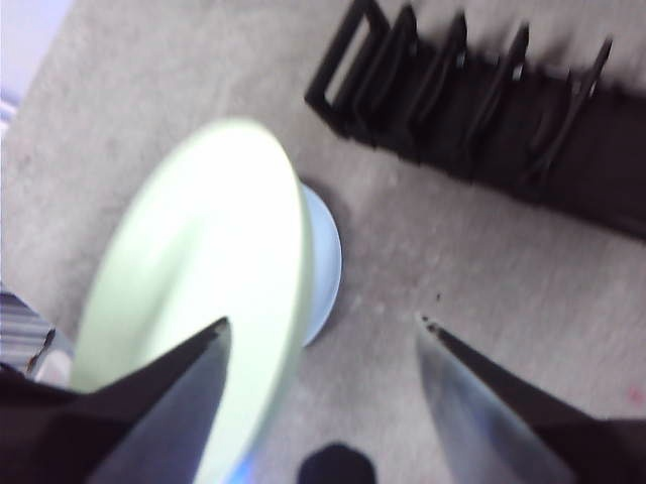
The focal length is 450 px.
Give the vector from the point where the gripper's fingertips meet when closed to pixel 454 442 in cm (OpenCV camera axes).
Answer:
(2.9, 2.1, -2.8)

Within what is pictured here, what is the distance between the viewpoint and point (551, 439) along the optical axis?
0.236 ft

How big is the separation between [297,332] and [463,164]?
0.250m

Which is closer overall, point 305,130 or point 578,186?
point 578,186

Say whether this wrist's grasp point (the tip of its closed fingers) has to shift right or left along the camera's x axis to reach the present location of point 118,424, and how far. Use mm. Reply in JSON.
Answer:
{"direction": "left", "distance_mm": 33}

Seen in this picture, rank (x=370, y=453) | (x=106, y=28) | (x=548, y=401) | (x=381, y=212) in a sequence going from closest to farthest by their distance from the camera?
1. (x=548, y=401)
2. (x=370, y=453)
3. (x=381, y=212)
4. (x=106, y=28)

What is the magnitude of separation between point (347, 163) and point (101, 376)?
297 mm

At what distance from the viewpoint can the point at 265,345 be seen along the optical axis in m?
0.223

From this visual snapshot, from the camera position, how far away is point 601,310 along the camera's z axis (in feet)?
1.159

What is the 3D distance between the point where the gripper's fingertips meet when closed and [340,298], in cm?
31.5

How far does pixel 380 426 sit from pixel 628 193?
280mm

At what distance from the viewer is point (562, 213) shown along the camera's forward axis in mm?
378

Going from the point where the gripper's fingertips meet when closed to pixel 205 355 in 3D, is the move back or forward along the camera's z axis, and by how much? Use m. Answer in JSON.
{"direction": "back", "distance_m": 0.029}

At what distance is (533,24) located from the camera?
1.403ft

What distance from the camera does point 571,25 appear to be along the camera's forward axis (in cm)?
41.2

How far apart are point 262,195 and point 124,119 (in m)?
0.473

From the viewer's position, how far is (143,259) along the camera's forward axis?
0.330 m

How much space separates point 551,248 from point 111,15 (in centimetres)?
71.8

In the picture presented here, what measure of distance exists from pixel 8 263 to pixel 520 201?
27.76 inches

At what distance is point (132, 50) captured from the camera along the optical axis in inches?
26.39

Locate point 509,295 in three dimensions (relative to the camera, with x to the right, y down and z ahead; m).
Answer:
(0.149, 0.046, 0.383)

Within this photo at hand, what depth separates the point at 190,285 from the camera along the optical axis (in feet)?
0.984

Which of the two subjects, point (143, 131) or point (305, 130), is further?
point (143, 131)

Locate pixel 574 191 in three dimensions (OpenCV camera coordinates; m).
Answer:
(0.200, -0.041, 0.376)

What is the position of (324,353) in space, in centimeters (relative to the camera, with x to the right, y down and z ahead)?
(-0.6, 10.9, 43.9)

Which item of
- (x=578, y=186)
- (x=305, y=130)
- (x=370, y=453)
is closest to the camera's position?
(x=578, y=186)

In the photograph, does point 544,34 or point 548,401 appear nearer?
point 548,401
